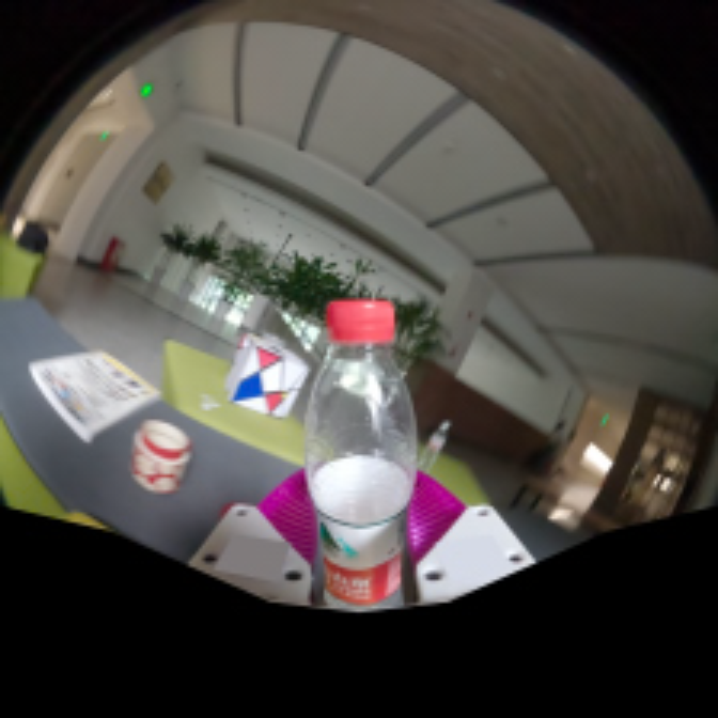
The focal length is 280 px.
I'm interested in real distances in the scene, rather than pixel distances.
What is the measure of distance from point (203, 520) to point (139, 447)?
0.15 meters

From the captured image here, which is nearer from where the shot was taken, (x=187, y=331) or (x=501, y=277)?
(x=187, y=331)

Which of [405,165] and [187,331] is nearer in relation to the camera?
[405,165]

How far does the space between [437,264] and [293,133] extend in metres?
3.65

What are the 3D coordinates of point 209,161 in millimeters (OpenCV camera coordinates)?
(-3357, -4405, 4381)

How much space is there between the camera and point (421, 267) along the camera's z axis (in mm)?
5712

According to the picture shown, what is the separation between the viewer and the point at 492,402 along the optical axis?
545.2 centimetres

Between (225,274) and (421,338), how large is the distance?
4.31 meters

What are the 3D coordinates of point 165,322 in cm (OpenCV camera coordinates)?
(-243.8, -45.2, 287.3)

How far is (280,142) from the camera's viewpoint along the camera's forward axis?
3264mm

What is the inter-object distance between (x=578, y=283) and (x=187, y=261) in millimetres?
7473

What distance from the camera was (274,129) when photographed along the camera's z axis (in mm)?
2959

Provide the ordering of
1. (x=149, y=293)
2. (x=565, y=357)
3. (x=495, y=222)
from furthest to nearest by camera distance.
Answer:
1. (x=565, y=357)
2. (x=149, y=293)
3. (x=495, y=222)

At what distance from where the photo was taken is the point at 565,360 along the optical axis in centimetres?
570.5

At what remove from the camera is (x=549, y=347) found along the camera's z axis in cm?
567.6

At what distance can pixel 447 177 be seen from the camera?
9.077 feet

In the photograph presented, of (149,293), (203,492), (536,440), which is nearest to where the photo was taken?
(203,492)

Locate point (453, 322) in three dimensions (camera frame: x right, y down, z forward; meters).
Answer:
(1.635, -0.627, 4.671)

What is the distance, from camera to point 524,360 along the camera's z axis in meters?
7.70

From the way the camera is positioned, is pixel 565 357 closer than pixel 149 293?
No

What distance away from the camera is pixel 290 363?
908 mm

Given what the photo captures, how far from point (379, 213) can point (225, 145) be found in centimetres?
332.7

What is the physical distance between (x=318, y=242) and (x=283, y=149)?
3.39m
